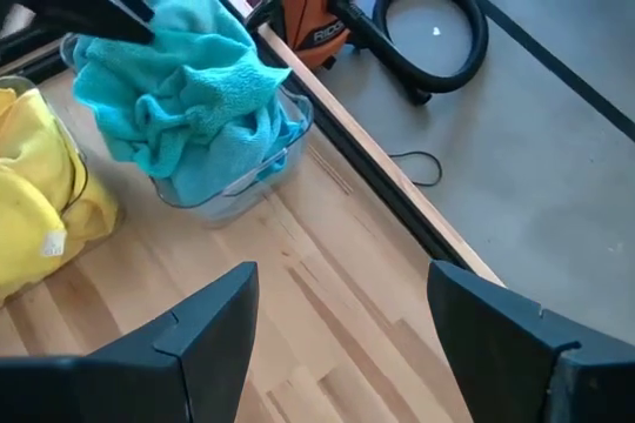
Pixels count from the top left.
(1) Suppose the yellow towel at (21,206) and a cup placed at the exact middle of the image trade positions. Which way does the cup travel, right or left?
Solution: left
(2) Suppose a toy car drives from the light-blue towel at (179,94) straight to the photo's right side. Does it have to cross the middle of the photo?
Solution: yes
